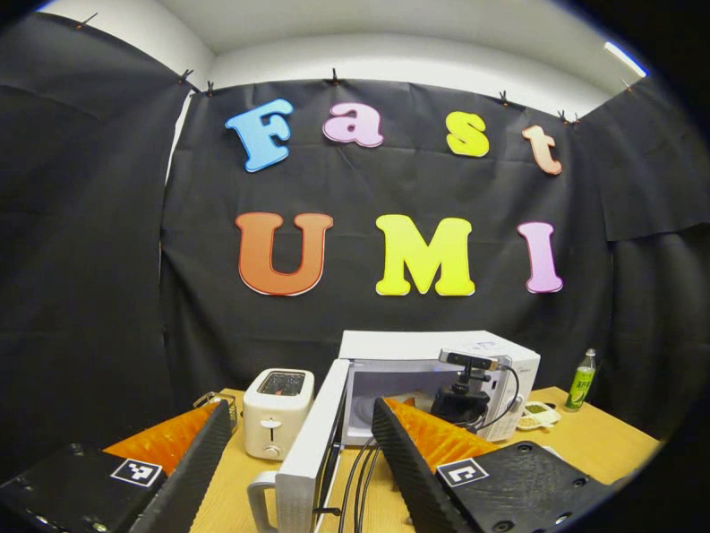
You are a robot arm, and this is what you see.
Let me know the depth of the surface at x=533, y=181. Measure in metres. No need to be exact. 0.96 metres
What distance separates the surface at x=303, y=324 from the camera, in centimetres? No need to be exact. 85 centimetres
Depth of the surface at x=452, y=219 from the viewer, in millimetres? 934 millimetres
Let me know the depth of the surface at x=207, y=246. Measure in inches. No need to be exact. 33 inches
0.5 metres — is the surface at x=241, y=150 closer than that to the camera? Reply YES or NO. NO
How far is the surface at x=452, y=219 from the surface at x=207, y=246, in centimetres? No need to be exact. 82 centimetres
